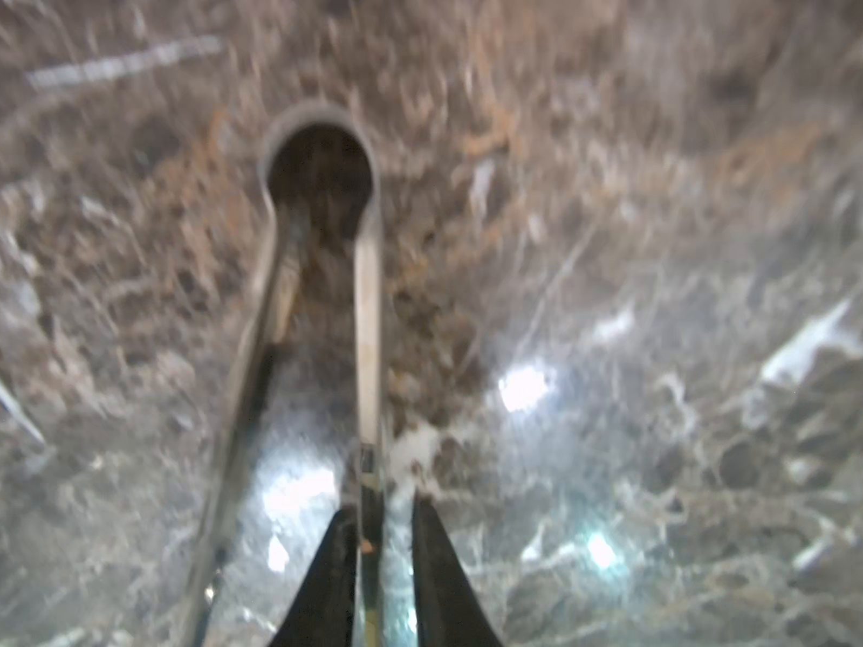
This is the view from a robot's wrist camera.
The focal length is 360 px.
- To line the hand up with the marble at (642,163), how far left or right, and how far up or down? [inches]
- 1.9 inches right; 3.2 inches up.
- Depth reading at the marble at (642,163)? [inches]
- Approx. 2.8 inches.
